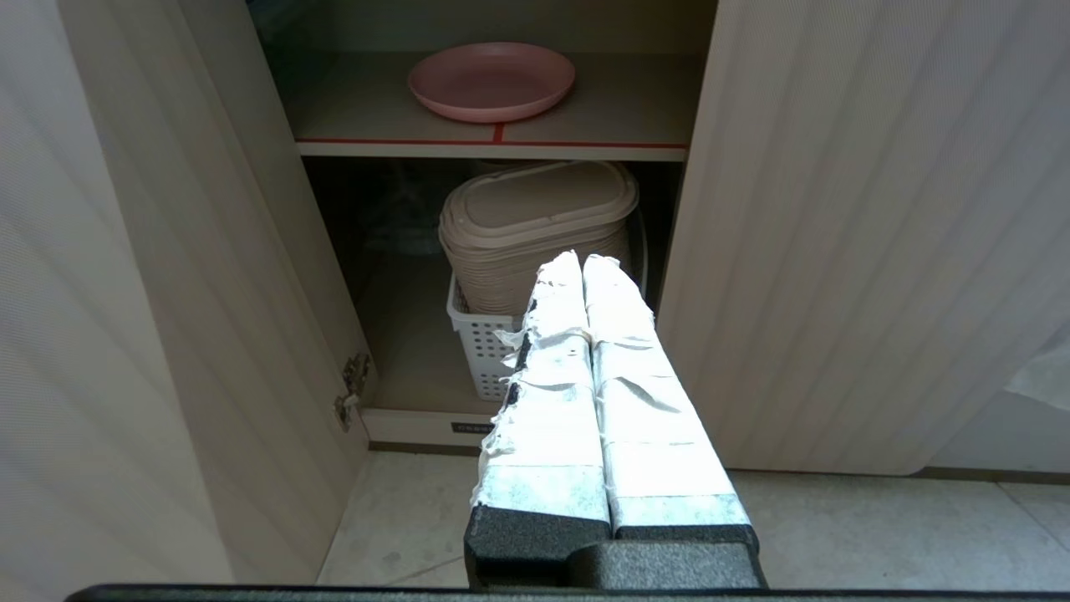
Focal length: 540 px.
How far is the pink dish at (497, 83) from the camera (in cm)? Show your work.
Actual size ≈ 19.2 cm
Opposite edges: (408, 83), (573, 83)
Size in pixels = 573 - 408 = 165 px
Depth = focal length · actual size / size in pixels = 540 · 19.2 / 165 = 62.8 cm
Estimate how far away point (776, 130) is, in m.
0.42
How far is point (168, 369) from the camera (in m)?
0.40
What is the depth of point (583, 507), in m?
0.07
